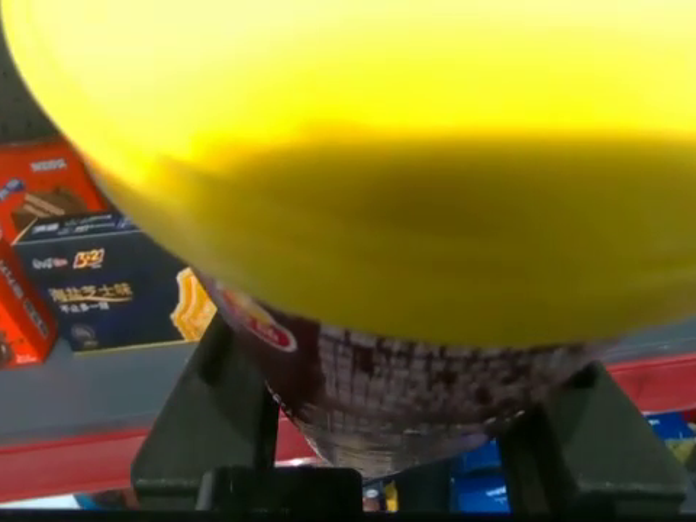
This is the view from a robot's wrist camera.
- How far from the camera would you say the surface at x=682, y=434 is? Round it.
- 0.58 m
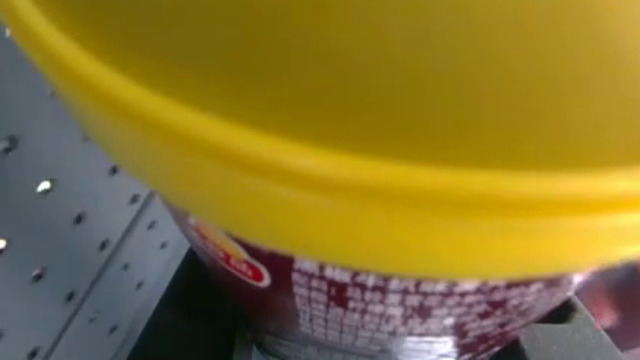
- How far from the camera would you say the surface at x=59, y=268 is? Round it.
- 0.18 m
